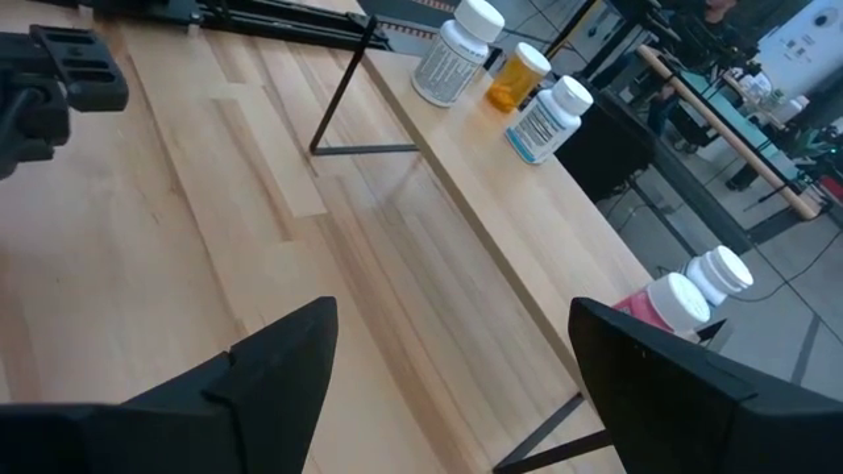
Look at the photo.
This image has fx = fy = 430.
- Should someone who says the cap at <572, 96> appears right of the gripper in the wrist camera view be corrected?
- no
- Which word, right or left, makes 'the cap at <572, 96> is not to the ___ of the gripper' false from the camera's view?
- right
